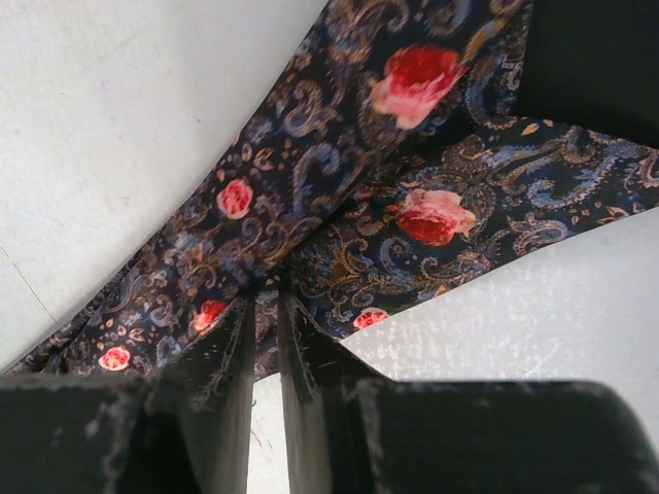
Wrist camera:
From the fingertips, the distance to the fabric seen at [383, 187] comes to 5.5 centimetres.
